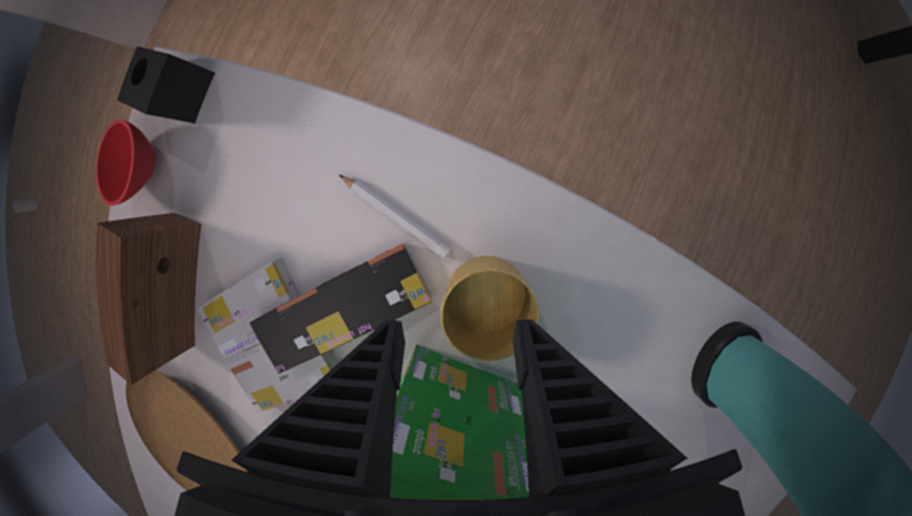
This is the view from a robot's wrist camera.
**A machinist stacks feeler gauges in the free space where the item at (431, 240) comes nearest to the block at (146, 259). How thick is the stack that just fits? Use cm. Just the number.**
16

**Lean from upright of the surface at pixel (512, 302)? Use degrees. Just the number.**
90

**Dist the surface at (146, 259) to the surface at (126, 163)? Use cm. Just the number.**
16

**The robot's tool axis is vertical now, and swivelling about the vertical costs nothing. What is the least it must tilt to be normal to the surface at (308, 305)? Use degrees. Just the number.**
10

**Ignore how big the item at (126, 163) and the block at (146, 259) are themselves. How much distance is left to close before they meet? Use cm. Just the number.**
4

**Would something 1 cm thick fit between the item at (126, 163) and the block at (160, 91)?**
Yes.

